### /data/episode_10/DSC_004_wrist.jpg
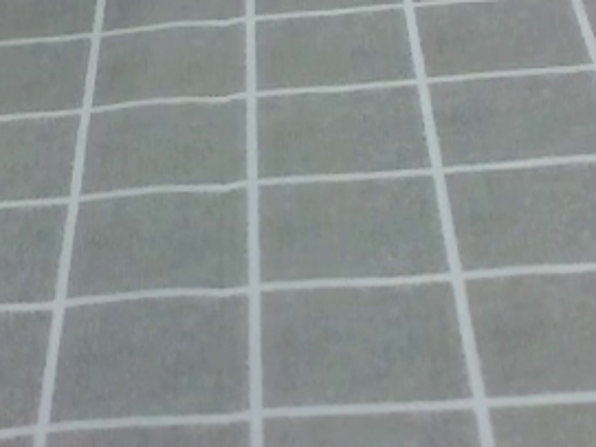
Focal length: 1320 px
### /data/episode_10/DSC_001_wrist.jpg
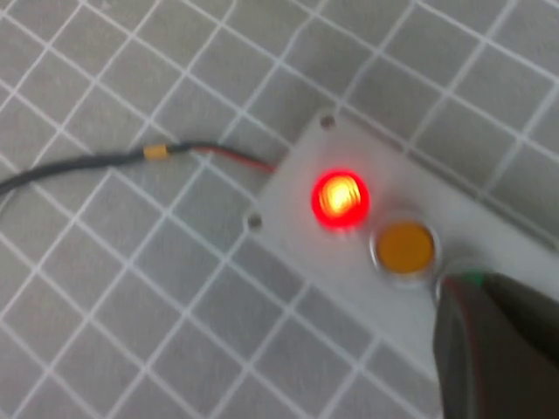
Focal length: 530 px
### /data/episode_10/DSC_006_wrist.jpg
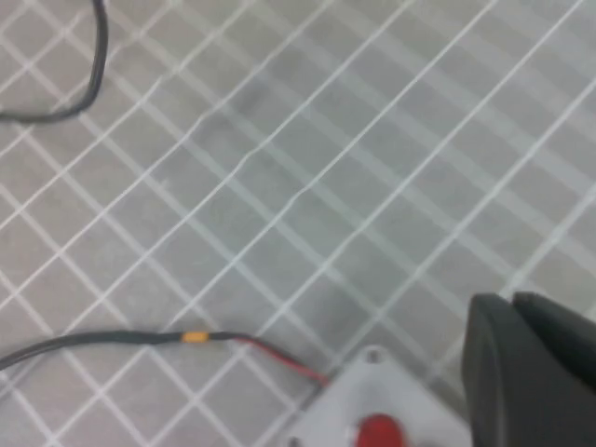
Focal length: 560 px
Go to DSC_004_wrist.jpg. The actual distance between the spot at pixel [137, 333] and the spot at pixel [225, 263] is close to 3.0 cm.
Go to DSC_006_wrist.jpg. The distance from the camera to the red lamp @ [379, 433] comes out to 27.0 cm.
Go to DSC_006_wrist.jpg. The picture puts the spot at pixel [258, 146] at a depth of 41.9 cm.
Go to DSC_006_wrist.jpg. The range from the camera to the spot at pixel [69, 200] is 41.8 cm.
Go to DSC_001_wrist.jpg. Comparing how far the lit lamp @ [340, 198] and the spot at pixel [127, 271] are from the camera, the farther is the spot at pixel [127, 271].
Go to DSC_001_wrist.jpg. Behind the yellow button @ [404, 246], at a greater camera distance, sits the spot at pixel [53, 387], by 9.6 cm.
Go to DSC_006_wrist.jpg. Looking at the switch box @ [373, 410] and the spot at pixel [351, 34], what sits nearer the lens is the switch box @ [373, 410].
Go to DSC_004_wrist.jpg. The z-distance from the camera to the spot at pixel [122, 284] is 32.4 cm.
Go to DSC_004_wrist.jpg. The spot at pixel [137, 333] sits 31.2 cm from the camera.
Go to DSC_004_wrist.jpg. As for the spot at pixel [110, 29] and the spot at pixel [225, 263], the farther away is the spot at pixel [110, 29].
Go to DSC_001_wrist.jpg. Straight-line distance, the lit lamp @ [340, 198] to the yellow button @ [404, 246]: 3.5 cm.
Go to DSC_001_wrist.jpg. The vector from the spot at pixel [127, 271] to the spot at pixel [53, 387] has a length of 8.2 cm.
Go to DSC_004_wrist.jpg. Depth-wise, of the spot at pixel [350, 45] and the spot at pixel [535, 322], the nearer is the spot at pixel [535, 322].
